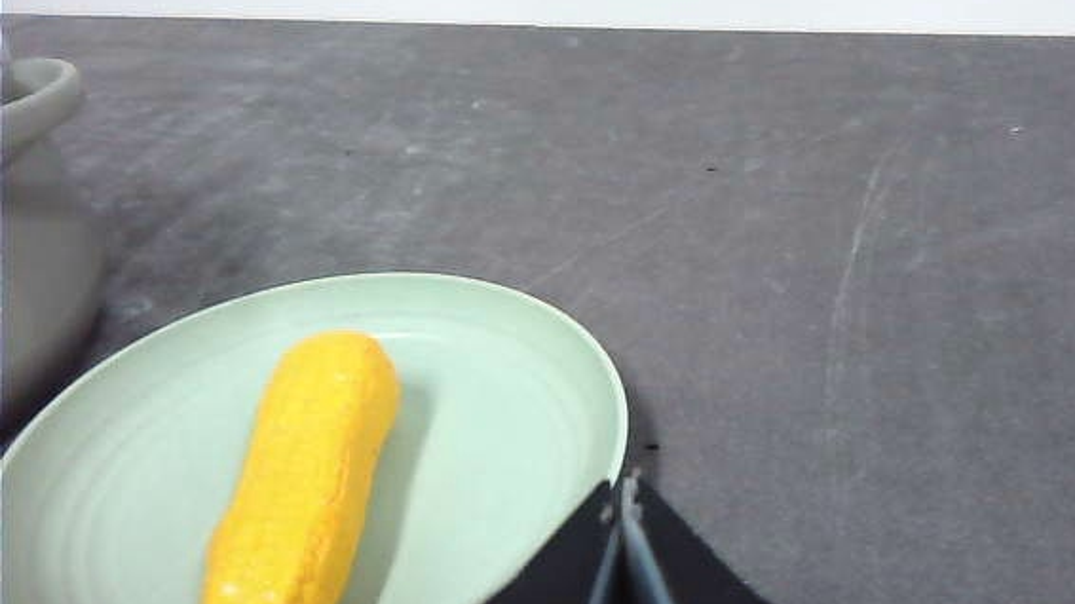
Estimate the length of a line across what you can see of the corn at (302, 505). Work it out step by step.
Physical size ≈ 3.6 cm
Endpoints: (239, 486), (361, 523)
Apparent size = √((361 - 239)² + (523 - 486)²) = 127 px
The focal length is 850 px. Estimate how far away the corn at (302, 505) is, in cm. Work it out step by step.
Distance from the camera = focal length × physical size / apparent size = 850 × 3.6 / 127 = 24.1 cm
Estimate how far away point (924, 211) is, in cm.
45.1
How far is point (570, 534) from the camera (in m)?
0.108
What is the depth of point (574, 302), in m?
0.388
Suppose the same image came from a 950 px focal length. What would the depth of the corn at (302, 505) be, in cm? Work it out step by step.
Distance from the camera = focal length × physical size / apparent size = 950 × 3.6 / 127 = 26.9 cm
